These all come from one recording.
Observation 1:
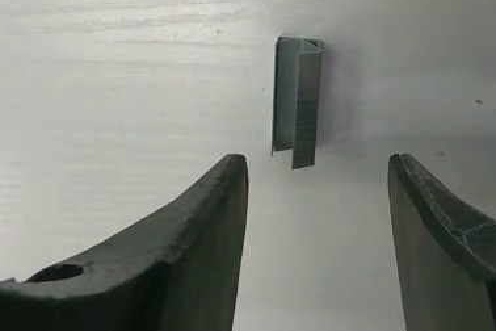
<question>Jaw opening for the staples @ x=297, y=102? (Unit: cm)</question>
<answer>1.3 centimeters</answer>
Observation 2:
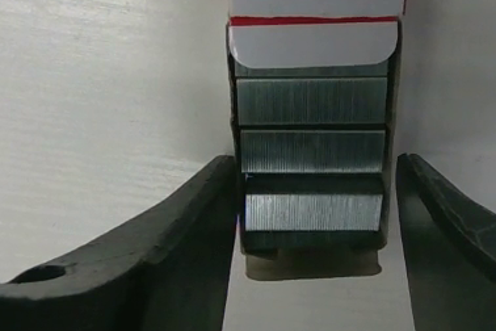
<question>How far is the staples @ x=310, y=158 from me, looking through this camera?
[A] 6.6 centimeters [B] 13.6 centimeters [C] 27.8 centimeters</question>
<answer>B</answer>
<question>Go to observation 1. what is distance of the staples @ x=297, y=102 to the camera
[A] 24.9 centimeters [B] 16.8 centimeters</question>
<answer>B</answer>
